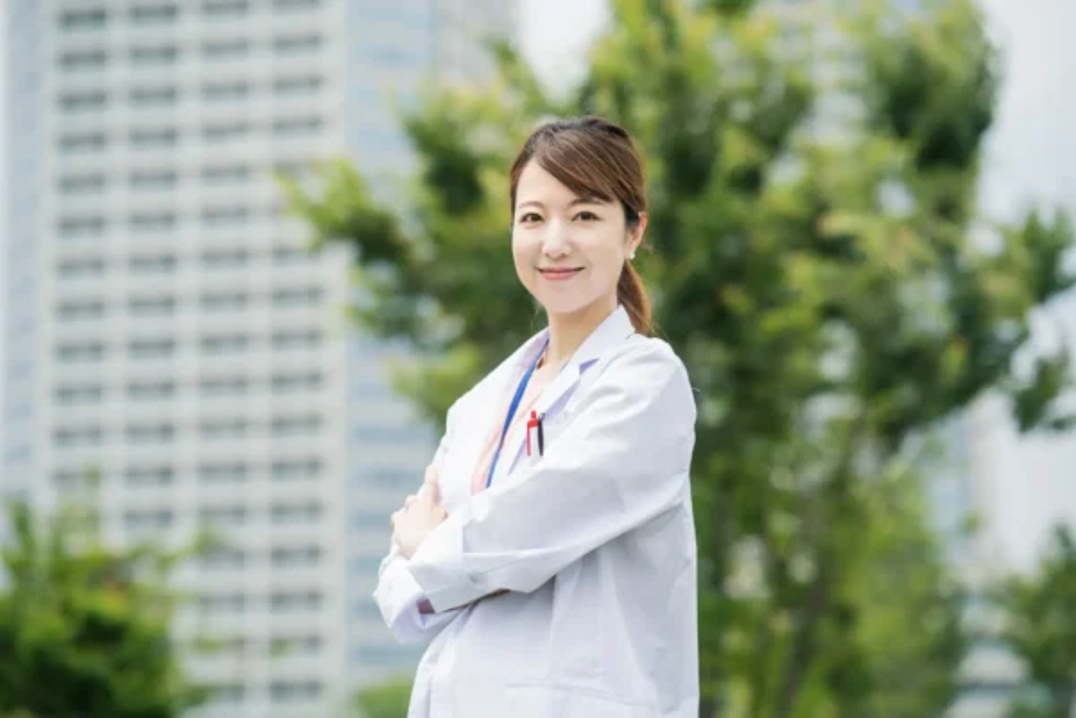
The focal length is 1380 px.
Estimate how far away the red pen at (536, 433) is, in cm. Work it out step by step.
Edges: (531, 410), (532, 455)
Actual size across the view ≈ 6.7 cm
Size in the image = √((532 - 531)² + (455 - 410)²) = 45 px
Depth = focal length × actual size / size in the image = 1380 × 6.7 / 45 = 205.5 cm
